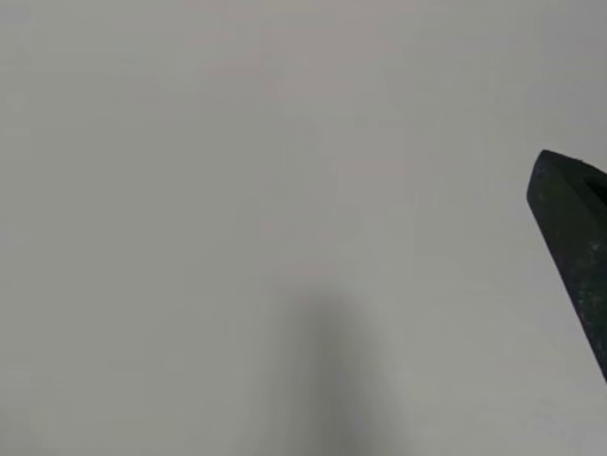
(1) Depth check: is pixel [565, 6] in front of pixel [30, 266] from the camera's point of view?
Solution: no
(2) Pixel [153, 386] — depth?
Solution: 17.5 cm
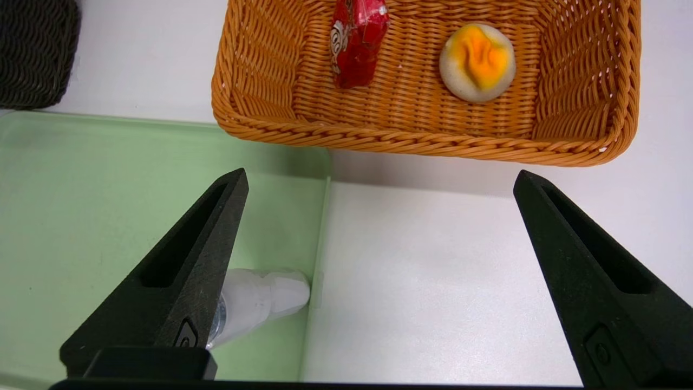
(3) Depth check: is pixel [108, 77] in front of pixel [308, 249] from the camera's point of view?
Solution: no
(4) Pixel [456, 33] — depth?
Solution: 29.6 cm
